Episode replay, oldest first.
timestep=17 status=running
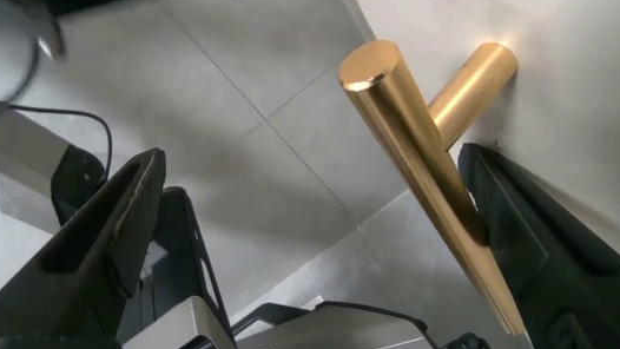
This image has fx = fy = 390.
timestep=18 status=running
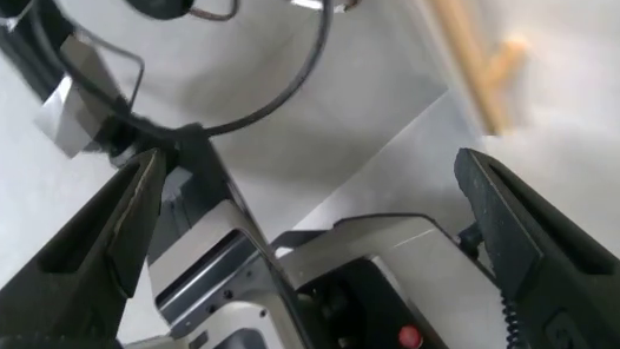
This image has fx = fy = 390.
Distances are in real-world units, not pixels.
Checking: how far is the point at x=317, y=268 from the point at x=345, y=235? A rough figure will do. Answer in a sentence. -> The point at x=317, y=268 and the point at x=345, y=235 sit about 9 centimetres from each other.
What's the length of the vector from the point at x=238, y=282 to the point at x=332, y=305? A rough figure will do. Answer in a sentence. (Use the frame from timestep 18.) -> A string stretched from the point at x=238, y=282 to the point at x=332, y=305 would measure 22 centimetres.
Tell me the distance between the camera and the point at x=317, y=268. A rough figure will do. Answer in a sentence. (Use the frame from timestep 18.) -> The distance from the camera to the point at x=317, y=268 comes out to 85 centimetres.
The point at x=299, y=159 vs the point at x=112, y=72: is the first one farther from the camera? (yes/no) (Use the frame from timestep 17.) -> Yes
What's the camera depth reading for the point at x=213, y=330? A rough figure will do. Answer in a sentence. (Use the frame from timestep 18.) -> The z-distance from the camera to the point at x=213, y=330 is 64 centimetres.
